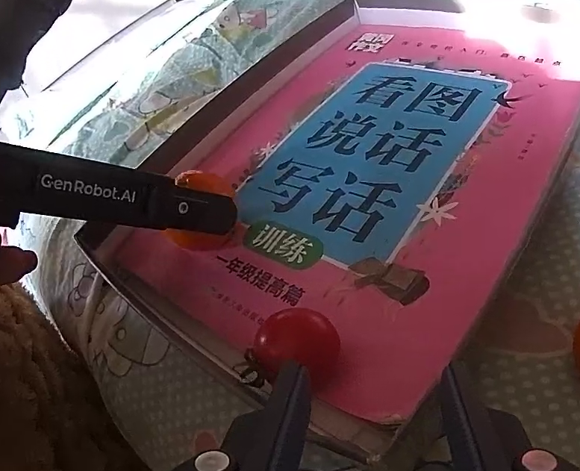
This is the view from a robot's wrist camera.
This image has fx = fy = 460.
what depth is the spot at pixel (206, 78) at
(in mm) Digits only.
415

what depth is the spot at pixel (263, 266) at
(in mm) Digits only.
221

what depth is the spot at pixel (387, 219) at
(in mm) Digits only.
211

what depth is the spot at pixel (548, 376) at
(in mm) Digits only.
143

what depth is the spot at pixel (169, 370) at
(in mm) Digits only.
216

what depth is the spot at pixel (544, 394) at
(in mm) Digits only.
139

